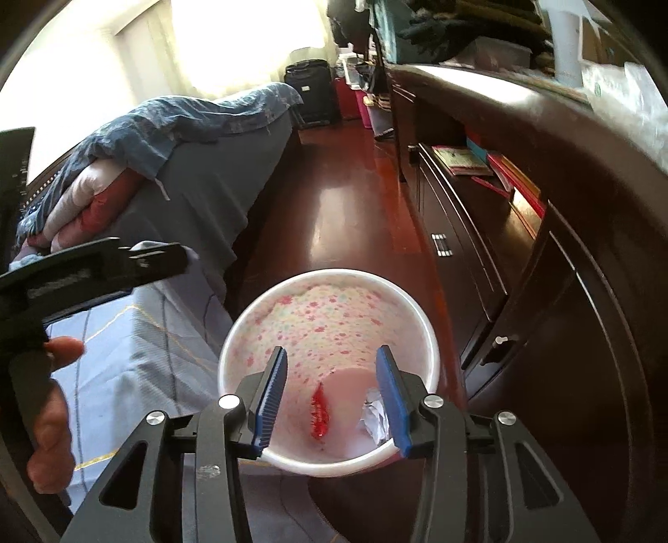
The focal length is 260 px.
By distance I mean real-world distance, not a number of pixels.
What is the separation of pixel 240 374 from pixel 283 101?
5.558 feet

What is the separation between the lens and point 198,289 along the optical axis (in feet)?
1.634

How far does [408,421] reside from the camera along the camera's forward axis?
6.9 cm

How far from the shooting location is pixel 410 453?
0.202 ft

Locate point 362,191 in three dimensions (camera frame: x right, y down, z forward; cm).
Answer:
(16.9, -49.3, 125.1)

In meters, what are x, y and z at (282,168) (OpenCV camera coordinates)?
(-0.323, -0.814, 1.600)

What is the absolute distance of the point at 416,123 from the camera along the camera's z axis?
2.101 feet

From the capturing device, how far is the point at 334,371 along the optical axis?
1.517 feet

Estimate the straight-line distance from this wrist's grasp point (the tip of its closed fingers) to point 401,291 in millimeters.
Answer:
155

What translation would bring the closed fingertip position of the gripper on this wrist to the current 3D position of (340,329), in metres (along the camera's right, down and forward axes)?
(0.015, 0.028, 0.256)

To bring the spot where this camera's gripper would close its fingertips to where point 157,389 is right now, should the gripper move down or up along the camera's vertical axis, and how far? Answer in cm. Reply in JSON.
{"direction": "down", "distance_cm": 5.5}

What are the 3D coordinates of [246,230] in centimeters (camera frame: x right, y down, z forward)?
(-40.9, -27.7, 119.4)

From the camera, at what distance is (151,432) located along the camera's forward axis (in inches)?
2.06

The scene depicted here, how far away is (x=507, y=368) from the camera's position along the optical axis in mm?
294

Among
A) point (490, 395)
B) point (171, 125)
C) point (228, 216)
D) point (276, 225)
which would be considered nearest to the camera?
point (490, 395)

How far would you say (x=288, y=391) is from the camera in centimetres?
38.9

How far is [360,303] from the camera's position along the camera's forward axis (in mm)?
326

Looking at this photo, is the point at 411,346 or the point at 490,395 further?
the point at 490,395

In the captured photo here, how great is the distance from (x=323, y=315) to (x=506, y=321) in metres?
0.267

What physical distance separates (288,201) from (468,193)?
3.351 ft

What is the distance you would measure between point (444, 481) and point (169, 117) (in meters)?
0.805

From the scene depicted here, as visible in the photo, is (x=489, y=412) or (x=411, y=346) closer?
(x=411, y=346)

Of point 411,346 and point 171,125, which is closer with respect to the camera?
point 411,346

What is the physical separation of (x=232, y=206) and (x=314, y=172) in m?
0.818

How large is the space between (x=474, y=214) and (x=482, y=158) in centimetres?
27.2

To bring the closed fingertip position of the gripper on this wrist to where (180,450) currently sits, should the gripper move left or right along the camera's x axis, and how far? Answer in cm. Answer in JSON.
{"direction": "left", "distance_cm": 4.9}

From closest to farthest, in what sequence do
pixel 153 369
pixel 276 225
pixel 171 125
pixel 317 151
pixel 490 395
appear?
pixel 153 369 < pixel 490 395 < pixel 171 125 < pixel 276 225 < pixel 317 151
